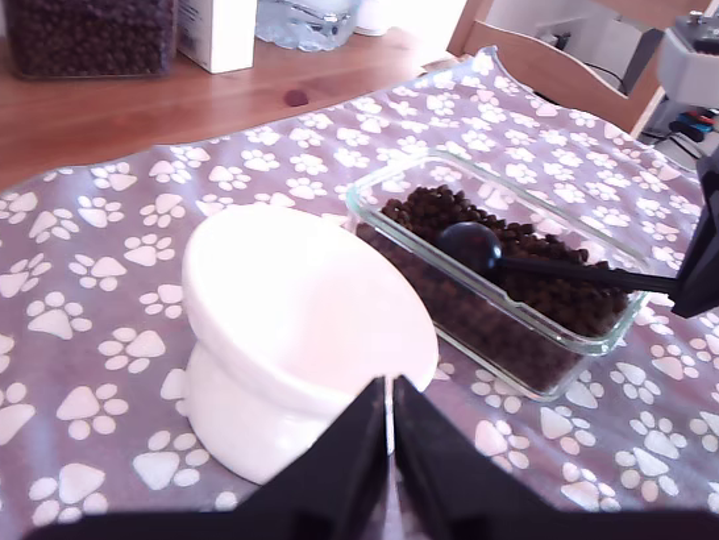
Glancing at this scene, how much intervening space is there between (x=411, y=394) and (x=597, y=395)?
28.8 centimetres

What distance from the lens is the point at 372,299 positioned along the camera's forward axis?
0.323m

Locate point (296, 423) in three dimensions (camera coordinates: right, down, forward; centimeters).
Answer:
(-2.7, 6.6, 25.7)

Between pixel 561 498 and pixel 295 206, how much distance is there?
27.7 centimetres

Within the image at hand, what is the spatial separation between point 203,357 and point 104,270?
0.404 feet

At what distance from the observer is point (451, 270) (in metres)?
0.336

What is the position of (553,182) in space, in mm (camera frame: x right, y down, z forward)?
(190, -86, 580)

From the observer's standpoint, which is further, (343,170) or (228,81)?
(228,81)

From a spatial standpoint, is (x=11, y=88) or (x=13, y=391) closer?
(x=13, y=391)

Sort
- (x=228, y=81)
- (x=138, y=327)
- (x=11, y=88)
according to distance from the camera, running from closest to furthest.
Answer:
1. (x=138, y=327)
2. (x=11, y=88)
3. (x=228, y=81)

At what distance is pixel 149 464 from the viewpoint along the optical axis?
0.920 feet

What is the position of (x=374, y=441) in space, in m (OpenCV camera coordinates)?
(0.003, 0.030, 0.103)

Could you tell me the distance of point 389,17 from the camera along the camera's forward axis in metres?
0.817

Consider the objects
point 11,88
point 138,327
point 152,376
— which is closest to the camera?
point 152,376

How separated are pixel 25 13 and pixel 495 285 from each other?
1.463 ft

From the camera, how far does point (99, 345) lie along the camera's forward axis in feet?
1.068

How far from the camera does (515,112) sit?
69.1cm

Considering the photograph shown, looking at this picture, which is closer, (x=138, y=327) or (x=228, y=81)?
(x=138, y=327)

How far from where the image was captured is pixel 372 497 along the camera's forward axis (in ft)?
0.337

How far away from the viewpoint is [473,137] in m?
0.621

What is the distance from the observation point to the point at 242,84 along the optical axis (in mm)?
618

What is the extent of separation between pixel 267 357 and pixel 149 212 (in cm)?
23.0

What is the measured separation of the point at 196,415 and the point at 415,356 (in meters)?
0.110
